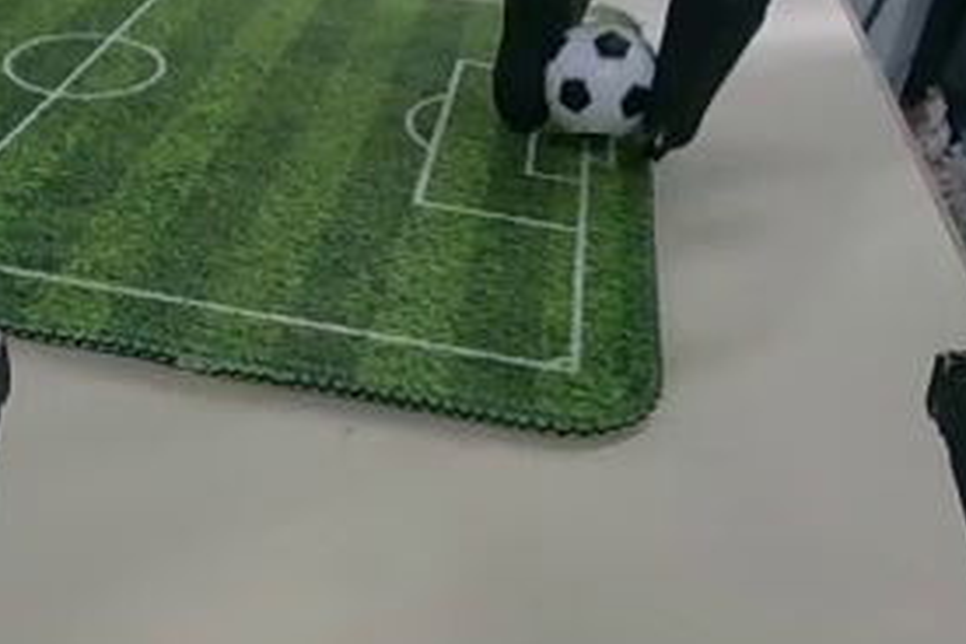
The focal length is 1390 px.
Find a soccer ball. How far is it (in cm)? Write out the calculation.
Pixel: (603, 64)
Endpoints: (602, 19), (602, 134)
Size in the image = 134 − 19 = 115 px
Real size ≈ 2.3 cm
Depth = focal length × real size / size in the image = 1390 × 2.3 / 115 = 27.8 cm
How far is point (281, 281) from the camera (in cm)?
22.2
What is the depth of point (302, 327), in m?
0.211
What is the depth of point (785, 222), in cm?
26.5
